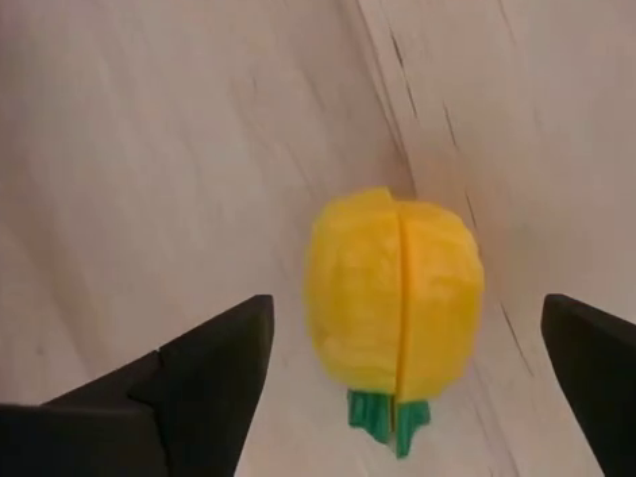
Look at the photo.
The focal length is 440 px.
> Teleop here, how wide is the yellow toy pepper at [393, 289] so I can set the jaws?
~1.6 inches
